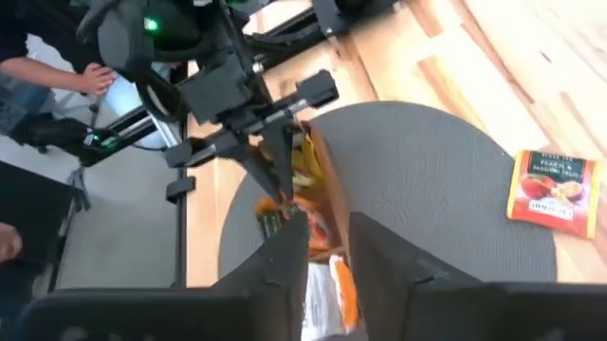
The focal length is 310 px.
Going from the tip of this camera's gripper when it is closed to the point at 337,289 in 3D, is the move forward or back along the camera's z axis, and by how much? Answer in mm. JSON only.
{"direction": "forward", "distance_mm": 176}

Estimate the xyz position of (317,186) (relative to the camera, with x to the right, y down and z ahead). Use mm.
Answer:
(19, 16, 351)

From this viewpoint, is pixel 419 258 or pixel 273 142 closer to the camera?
pixel 419 258

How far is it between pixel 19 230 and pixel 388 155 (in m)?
2.288

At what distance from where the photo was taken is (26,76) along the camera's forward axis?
106.0cm

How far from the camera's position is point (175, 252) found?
45.9 centimetres

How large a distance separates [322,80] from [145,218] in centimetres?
178.7

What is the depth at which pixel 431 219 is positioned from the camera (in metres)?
0.323

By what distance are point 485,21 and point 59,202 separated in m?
2.501

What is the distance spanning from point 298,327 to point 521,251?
0.947ft

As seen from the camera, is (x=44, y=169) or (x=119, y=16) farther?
(x=44, y=169)

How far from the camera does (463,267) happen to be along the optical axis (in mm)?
292

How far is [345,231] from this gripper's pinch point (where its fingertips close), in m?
0.208

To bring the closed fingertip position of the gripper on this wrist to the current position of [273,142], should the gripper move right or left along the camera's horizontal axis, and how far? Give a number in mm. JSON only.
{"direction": "left", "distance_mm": 36}

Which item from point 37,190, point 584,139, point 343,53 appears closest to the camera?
point 584,139

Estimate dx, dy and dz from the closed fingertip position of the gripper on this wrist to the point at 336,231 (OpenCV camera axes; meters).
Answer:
(0.027, 0.044, 0.213)

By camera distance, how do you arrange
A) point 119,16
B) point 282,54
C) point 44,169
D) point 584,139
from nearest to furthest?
point 119,16, point 584,139, point 282,54, point 44,169

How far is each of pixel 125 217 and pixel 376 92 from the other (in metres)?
1.885

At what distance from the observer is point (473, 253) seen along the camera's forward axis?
29.3cm

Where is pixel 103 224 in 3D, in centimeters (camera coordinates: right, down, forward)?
(-124.1, 32.6, 191.8)

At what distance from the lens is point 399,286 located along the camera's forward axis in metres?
0.066

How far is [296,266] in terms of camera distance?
2.65 inches

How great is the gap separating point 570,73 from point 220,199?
0.458 m

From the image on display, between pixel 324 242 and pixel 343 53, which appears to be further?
pixel 343 53

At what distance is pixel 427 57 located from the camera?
0.412 meters

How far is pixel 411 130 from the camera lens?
14.80 inches

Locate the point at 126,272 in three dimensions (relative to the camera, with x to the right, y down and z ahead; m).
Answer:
(-0.943, 0.542, 1.648)
